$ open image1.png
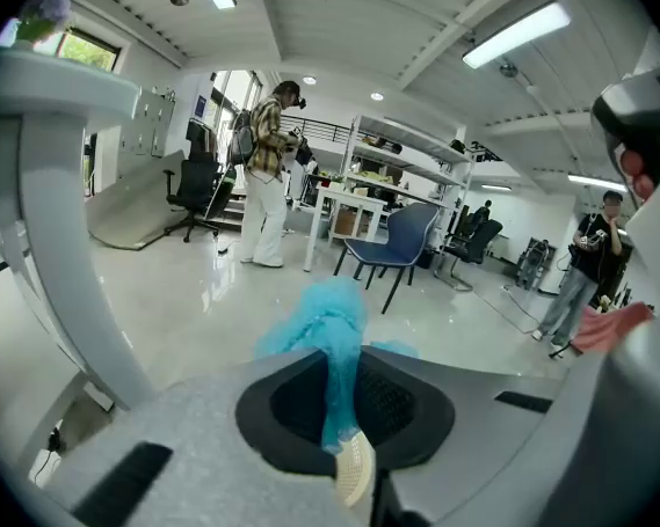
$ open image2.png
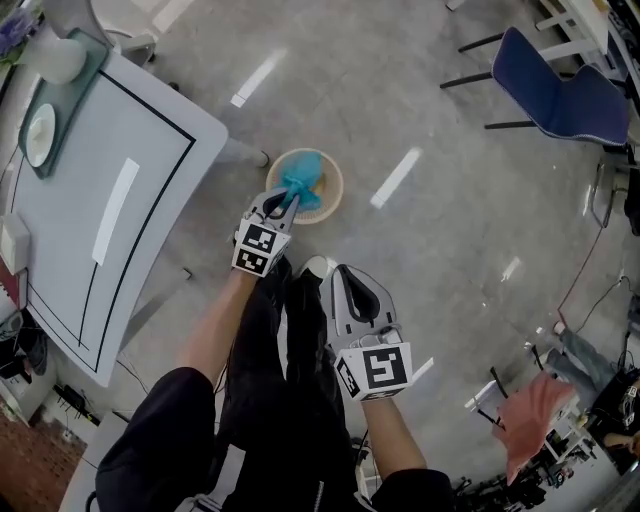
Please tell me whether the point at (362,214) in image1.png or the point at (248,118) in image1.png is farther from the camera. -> point at (362,214) in image1.png
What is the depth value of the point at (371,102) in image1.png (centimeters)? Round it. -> 536
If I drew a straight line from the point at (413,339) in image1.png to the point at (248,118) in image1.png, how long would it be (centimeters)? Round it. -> 193
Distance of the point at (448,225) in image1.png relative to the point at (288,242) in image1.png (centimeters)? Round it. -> 268
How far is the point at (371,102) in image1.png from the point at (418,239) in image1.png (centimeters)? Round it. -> 771
